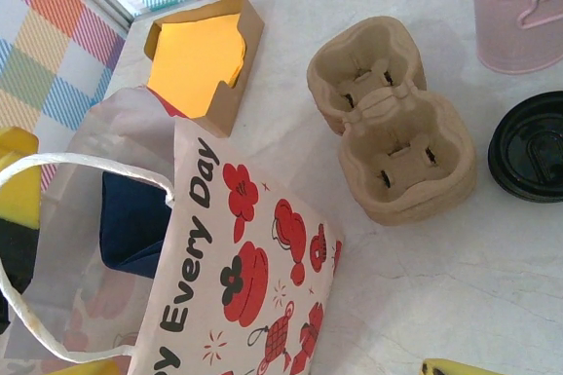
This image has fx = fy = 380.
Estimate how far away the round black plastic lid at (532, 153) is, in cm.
32.2
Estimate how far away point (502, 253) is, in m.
0.347
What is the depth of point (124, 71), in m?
0.798
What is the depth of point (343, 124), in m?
0.377
